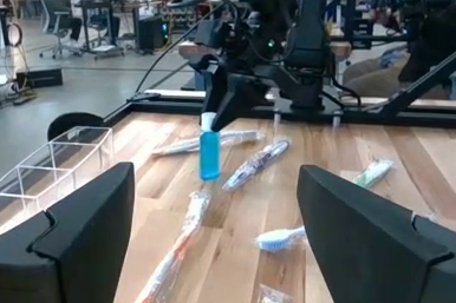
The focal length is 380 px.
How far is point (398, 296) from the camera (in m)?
0.067
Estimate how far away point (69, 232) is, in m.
0.066
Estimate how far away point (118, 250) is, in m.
0.088
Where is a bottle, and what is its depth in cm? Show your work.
Pixel: (209, 136)
Edge pixels: (209, 112), (209, 179)
Apparent span = 179 − 112 = 67 px
Actual span ≈ 9.3 cm
Depth = focal length × actual span ÷ apparent span = 380 × 9.3 ÷ 67 = 52.7 cm
